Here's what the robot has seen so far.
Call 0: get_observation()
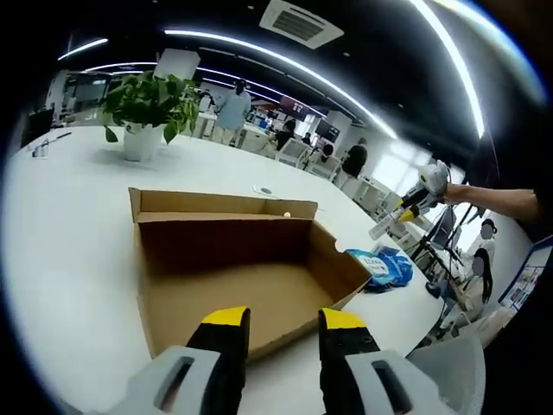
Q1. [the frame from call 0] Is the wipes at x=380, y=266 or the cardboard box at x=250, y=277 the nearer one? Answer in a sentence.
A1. The cardboard box is nearer.

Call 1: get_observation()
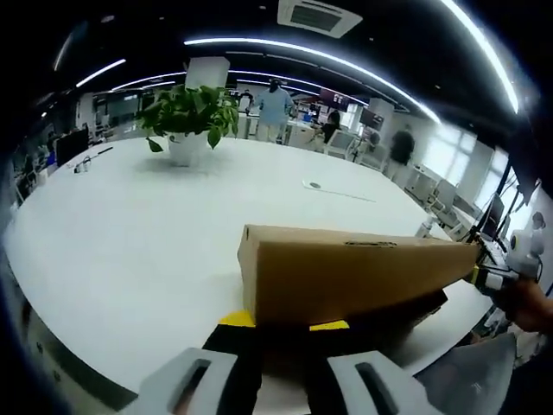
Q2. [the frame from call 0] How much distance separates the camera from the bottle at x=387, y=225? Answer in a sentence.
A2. I'd say 44.0 centimetres.

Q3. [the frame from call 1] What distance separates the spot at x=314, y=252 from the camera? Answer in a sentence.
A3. I'd estimate 8.1 centimetres.

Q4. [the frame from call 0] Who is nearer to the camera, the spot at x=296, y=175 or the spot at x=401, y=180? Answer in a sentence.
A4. It's the spot at x=296, y=175.

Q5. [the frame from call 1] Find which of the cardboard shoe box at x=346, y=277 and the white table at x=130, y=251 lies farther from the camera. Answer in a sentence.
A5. That's the white table.

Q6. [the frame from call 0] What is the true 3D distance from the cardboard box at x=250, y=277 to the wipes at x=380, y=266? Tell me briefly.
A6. 34.4 centimetres or so.

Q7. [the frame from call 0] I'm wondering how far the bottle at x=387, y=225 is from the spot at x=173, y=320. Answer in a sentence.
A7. My estimate is 50.7 centimetres.

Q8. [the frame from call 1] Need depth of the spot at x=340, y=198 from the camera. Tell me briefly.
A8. 58.8 centimetres.

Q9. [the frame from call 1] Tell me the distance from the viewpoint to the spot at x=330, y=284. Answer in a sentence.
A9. That's 8.5 centimetres.

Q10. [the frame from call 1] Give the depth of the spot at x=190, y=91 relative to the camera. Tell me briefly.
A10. Somewhere near 37.6 centimetres.

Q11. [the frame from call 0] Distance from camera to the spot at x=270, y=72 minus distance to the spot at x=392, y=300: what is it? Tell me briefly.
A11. 337.4 centimetres behind.

